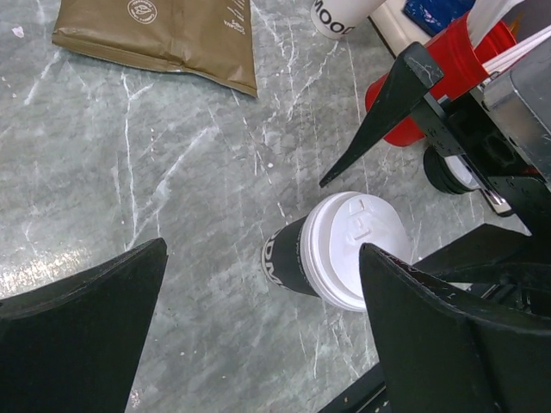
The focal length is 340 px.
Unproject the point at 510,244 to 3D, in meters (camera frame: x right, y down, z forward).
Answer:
(0.134, 0.020, 0.189)

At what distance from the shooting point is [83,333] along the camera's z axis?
0.285 ft

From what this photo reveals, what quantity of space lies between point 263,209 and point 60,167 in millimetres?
191

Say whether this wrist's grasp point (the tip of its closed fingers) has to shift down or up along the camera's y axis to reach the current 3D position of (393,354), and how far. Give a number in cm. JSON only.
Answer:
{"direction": "down", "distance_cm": 2.8}

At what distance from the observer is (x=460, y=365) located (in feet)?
0.223

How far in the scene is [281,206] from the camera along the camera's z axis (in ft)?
1.223

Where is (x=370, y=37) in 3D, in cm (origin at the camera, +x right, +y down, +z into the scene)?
(14.9, -26.4, 51.6)

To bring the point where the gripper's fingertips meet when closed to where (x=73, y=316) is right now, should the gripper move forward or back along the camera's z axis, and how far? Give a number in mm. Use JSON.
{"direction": "back", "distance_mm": 67}

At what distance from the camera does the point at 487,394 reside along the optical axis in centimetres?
6.3

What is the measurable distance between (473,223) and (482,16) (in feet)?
1.015

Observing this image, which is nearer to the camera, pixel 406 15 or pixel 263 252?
pixel 263 252

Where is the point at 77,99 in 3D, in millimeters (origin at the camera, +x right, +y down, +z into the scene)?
(-177, -99, 301)

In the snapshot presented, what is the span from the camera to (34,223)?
26.5 cm

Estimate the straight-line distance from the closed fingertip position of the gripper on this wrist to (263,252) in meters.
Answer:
0.196

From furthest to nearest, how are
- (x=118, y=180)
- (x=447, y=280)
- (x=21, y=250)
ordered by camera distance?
(x=118, y=180)
(x=21, y=250)
(x=447, y=280)

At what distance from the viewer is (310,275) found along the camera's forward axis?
244 mm

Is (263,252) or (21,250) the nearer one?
(21,250)

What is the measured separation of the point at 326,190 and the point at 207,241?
0.160 metres

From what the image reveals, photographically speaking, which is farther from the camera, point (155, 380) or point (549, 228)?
point (155, 380)

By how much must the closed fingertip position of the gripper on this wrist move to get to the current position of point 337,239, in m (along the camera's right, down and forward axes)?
(0.050, 0.004, 0.089)

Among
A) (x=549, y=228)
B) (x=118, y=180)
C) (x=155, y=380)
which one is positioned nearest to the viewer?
(x=549, y=228)

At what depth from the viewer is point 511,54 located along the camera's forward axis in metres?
0.380

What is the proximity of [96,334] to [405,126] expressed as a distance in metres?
0.441

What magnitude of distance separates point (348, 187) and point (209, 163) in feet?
0.584

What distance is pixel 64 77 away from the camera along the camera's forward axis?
0.984ft

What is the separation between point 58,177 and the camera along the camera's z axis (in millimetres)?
280
